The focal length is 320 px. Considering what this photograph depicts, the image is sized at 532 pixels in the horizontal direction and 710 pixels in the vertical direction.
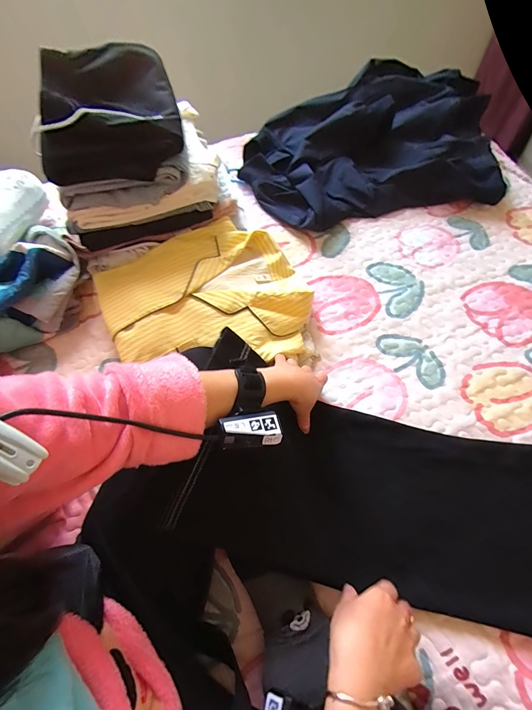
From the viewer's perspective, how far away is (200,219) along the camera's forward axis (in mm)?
659

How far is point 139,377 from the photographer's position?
0.991 feet

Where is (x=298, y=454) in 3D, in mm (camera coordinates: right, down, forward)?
(47, 148, 472)

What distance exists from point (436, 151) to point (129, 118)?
0.657 metres

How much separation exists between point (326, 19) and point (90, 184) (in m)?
1.463

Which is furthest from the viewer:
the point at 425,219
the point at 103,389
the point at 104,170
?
the point at 425,219

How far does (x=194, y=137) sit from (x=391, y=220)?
0.451m

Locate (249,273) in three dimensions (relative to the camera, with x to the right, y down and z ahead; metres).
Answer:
(-0.032, -0.150, 0.611)

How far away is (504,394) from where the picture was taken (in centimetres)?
53.7

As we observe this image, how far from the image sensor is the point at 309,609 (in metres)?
0.381

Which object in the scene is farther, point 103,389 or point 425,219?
point 425,219

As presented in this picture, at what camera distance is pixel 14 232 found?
1.928ft

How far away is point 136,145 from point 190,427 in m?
0.457

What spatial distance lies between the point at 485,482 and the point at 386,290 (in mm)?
366

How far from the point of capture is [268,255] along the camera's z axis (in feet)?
2.087

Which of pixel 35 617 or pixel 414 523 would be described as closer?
pixel 35 617

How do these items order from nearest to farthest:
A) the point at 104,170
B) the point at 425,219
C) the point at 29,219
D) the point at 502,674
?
the point at 502,674, the point at 104,170, the point at 29,219, the point at 425,219

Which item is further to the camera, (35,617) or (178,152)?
(178,152)

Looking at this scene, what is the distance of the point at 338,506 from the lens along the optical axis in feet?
1.433

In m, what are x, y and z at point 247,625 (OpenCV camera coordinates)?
(-0.025, 0.357, 0.408)

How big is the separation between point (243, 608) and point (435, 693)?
0.772 feet

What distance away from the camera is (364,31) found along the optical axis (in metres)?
1.491

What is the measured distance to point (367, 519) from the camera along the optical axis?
42.8cm
